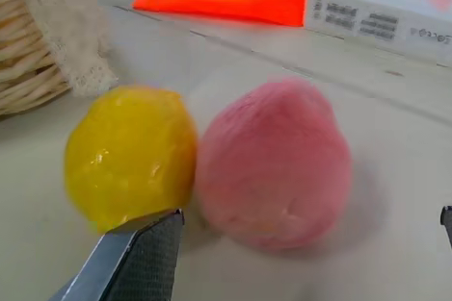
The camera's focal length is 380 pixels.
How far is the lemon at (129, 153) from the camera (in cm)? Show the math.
Real size ≈ 5.6 cm
Edges: (65, 175), (195, 132)
Apparent size = √((195 − 65)² + (175 − 132)²) = 137 px
Depth = focal length × real size ÷ apparent size = 380 × 5.6 ÷ 137 = 15.5 cm
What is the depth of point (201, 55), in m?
0.293
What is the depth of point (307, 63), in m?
0.290
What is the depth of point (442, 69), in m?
0.292
